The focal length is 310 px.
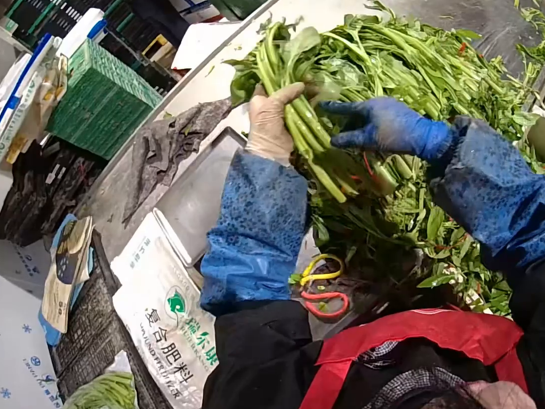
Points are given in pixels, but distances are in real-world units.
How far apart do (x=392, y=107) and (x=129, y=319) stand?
932 mm

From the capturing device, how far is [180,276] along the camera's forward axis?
0.83 meters

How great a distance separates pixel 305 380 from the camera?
0.26 m

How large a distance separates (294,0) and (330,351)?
132.9 centimetres

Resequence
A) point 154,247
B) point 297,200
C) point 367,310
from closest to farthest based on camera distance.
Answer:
point 297,200 → point 367,310 → point 154,247

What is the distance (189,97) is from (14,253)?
4.779 feet

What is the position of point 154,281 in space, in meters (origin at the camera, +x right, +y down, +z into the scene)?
(-0.374, 0.247, 0.910)

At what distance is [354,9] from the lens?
0.96 metres

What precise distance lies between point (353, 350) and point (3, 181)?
1605mm

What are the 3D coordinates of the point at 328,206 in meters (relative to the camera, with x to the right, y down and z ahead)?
(0.123, 0.005, 0.664)

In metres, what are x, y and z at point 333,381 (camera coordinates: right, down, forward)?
(0.060, 0.162, 0.246)

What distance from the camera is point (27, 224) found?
53.28 inches

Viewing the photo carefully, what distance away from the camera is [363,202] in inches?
24.05

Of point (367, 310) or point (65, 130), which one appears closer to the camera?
point (367, 310)

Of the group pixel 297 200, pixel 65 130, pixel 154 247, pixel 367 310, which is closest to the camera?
pixel 297 200

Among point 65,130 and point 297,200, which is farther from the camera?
point 65,130

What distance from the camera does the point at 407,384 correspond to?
7.56 inches

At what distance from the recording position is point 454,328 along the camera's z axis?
25.6cm

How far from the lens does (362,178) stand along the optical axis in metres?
0.44

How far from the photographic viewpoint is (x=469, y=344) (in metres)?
0.22

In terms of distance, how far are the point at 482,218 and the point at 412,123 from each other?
0.13 m

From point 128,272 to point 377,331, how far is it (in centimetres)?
92.7
